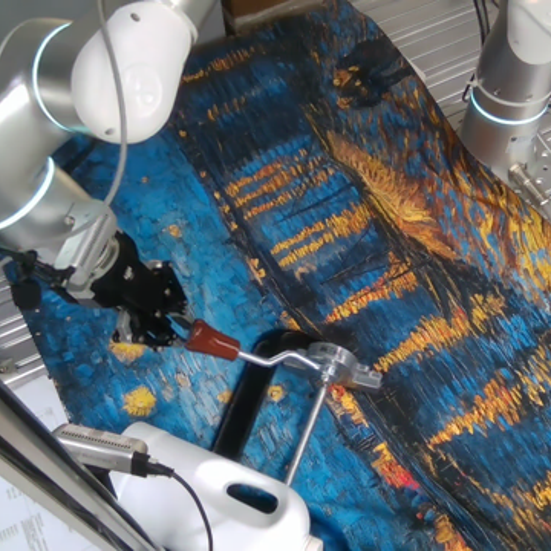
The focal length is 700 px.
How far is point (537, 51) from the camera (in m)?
0.98
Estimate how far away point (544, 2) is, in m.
0.90
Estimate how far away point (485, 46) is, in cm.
104.9
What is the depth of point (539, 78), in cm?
102.8
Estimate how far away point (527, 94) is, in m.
1.05
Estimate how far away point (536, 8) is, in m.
0.91
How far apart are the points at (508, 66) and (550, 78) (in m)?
0.07
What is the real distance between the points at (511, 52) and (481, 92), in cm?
10.8
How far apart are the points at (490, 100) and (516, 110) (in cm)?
4.3
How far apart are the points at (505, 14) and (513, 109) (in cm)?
16.5
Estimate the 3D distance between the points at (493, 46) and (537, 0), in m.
0.13
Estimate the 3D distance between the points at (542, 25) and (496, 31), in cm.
8.6
